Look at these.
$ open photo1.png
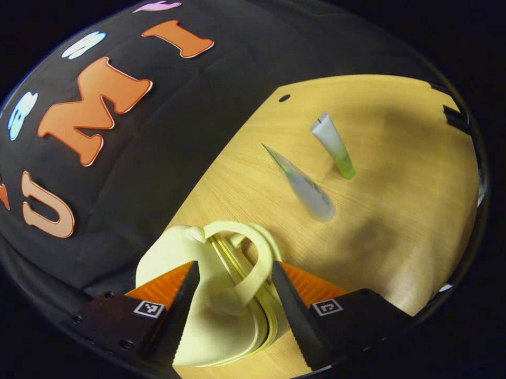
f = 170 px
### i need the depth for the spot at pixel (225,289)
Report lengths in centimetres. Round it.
14cm

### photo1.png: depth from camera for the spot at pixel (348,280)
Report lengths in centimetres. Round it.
15cm

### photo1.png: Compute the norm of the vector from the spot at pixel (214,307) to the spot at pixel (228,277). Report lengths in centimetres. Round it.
5cm

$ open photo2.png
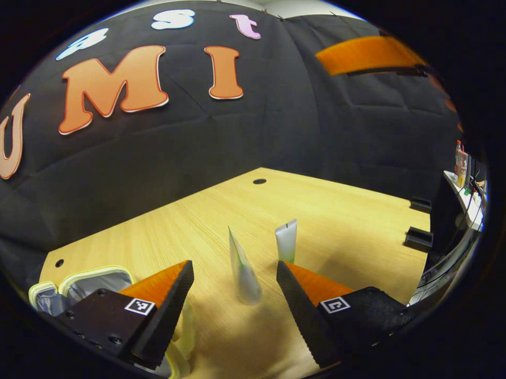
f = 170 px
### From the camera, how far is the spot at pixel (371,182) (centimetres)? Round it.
69cm

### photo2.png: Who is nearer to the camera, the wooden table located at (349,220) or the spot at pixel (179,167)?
the wooden table located at (349,220)

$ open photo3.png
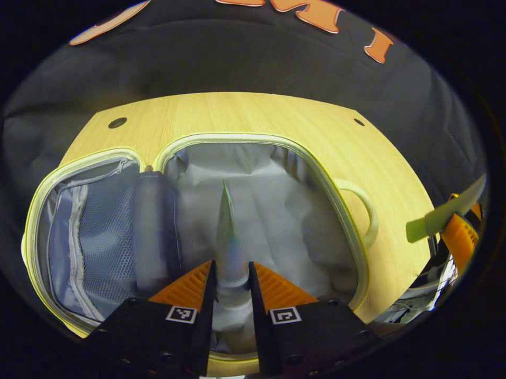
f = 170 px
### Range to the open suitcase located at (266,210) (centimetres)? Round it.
23cm

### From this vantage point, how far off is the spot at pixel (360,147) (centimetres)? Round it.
44cm

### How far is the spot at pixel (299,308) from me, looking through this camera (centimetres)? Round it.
7cm

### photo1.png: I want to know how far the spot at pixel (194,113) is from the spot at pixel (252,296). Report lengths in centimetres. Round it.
59cm

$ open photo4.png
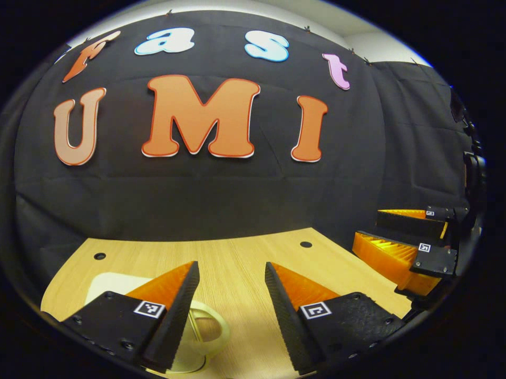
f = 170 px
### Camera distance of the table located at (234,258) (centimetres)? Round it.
60cm

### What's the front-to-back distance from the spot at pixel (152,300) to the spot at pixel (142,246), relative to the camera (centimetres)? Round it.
49cm

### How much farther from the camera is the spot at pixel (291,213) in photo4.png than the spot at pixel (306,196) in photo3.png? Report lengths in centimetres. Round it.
53cm

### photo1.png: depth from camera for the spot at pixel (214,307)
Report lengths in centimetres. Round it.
11cm

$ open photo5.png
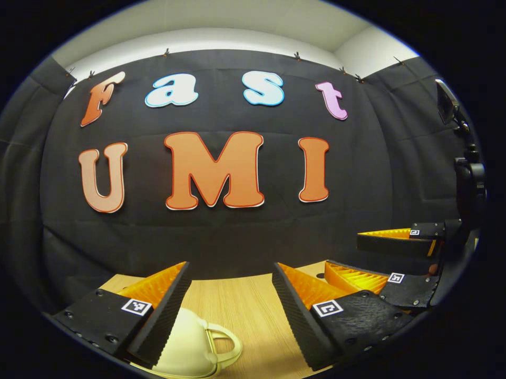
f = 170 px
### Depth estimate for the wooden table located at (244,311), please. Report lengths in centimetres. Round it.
46cm

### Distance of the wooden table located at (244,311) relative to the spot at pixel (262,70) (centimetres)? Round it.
119cm

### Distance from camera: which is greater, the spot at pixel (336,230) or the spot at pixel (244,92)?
the spot at pixel (336,230)

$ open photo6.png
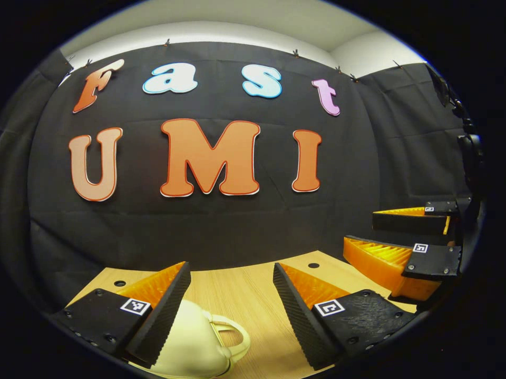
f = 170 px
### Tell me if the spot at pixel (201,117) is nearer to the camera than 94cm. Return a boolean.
true

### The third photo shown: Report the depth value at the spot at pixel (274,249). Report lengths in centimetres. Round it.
20cm

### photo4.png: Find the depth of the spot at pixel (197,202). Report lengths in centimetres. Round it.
59cm

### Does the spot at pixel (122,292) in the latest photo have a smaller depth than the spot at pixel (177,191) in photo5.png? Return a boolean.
true

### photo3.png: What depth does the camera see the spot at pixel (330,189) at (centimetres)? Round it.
20cm

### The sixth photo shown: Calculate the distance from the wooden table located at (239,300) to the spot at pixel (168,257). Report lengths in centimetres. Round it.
36cm

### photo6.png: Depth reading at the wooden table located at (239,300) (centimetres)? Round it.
48cm

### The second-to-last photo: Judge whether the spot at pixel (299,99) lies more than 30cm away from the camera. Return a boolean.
true

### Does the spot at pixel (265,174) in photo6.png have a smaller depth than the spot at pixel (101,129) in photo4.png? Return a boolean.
false

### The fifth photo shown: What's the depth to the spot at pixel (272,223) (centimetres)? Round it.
68cm

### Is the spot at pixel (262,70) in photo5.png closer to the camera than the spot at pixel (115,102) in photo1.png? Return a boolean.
false

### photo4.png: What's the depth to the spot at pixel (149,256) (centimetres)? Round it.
52cm

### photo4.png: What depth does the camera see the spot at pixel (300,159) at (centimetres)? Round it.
67cm

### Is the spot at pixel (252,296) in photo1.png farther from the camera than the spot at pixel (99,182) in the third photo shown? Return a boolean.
false

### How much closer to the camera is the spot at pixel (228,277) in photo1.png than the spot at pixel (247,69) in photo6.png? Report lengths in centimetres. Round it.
45cm

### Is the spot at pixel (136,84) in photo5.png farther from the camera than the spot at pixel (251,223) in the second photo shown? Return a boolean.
true

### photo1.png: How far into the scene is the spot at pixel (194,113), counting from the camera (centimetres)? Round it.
50cm

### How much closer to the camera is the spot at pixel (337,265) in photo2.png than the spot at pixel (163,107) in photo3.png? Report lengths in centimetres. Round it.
11cm

